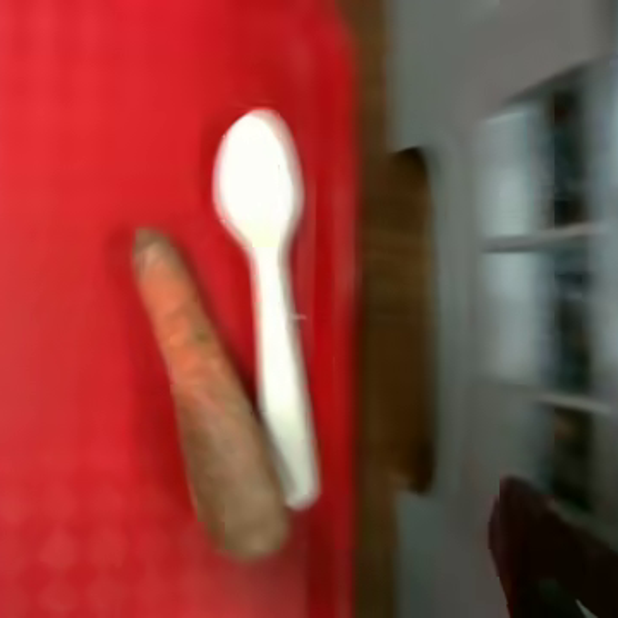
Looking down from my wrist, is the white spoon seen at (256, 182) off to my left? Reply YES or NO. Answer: NO
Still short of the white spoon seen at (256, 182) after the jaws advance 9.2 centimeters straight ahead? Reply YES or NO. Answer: YES
